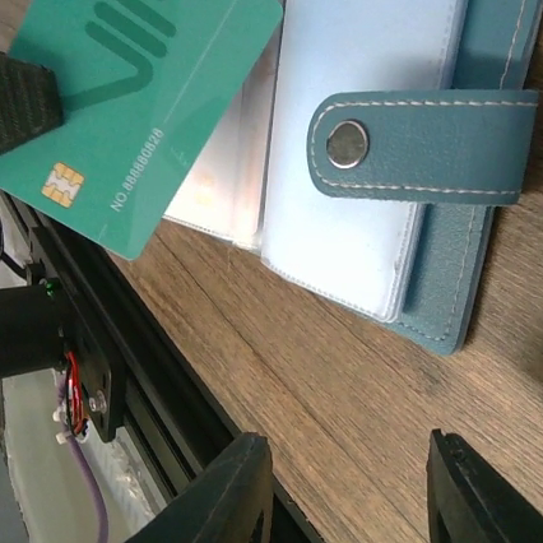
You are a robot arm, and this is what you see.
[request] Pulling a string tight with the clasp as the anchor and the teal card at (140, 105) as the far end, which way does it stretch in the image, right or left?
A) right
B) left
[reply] B
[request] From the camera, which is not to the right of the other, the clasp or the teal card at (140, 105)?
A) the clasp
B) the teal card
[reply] B
